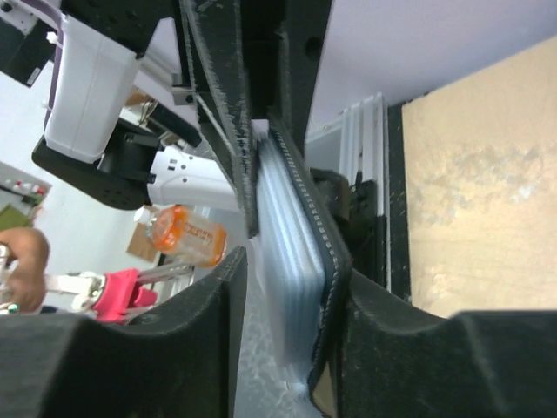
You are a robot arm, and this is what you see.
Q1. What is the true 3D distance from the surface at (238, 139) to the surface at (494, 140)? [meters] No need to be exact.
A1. approx. 0.45 m

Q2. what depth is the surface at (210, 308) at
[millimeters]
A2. approx. 82 mm

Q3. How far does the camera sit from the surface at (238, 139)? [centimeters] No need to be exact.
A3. approx. 14 cm

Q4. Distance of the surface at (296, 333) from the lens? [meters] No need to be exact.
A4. approx. 0.11 m

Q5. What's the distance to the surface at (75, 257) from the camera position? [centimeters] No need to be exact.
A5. approx. 238 cm

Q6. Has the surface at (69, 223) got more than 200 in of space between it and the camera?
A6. no

